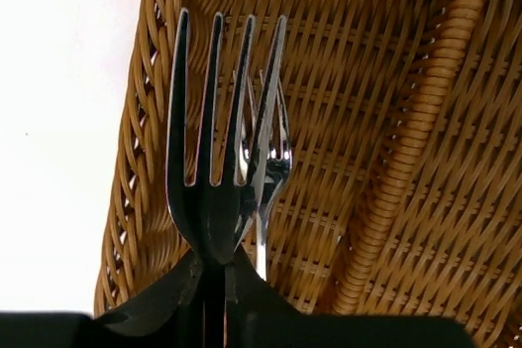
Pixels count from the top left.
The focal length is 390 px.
Q: How far left/right must the TCP travel to sit in line with the wicker tray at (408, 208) in m?
A: 0.088 m to the right.
Q: tcp to the wicker tray along the approach axis, how far
[m]
A: 0.033 m.
